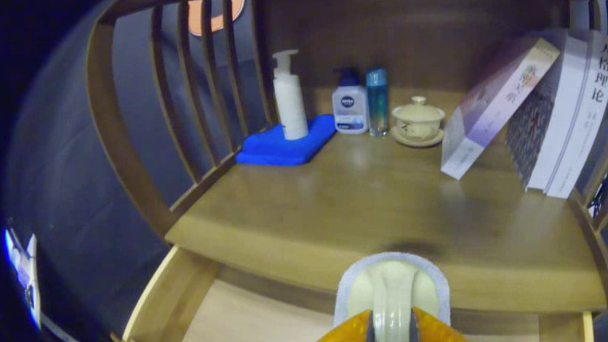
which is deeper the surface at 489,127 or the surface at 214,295 the surface at 214,295
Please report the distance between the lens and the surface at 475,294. 15.6cm
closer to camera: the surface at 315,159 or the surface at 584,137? the surface at 584,137
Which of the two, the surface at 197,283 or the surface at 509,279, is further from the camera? the surface at 197,283
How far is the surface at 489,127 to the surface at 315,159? 25.6cm
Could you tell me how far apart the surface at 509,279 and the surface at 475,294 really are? 3.9cm
